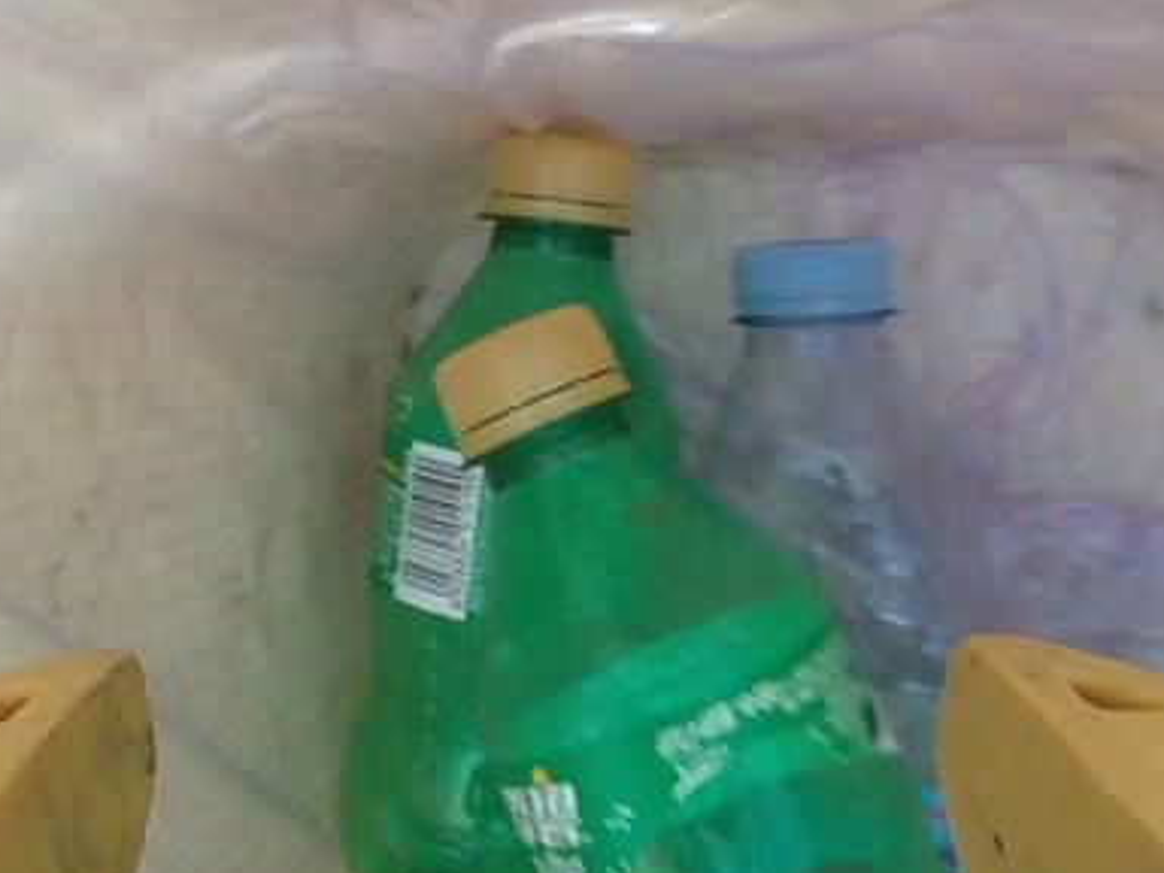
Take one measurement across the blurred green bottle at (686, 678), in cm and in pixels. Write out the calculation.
Real size ~ 5.7 cm
Opposite edges: (493, 760), (834, 617)
Size in pixels = sqrt((834 - 493)**2 + (760 - 617)**2) = 370 px
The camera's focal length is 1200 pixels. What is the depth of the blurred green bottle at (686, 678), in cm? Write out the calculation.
Depth = focal length * real size / size in pixels = 1200 * 5.7 / 370 = 18.5 cm
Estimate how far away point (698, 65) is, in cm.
19.2
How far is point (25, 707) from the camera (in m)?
0.08
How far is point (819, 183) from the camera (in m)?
0.28
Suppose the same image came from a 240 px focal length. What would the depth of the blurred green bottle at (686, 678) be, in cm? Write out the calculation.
Depth = focal length * real size / size in pixels = 240 * 5.7 / 370 = 3.7 cm
